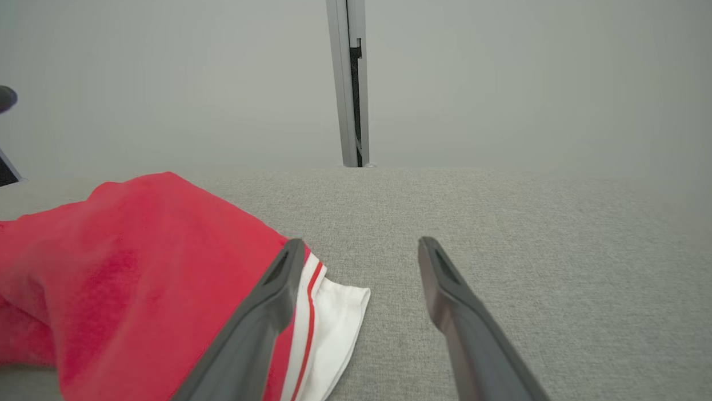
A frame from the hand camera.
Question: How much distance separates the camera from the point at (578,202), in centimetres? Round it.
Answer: 29 centimetres

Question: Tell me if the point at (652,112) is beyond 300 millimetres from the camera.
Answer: yes

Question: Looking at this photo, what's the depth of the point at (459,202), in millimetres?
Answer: 297 millimetres

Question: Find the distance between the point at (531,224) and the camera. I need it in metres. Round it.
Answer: 0.26 metres

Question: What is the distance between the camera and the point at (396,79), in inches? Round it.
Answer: 23 inches

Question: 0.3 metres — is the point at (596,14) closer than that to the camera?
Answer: no

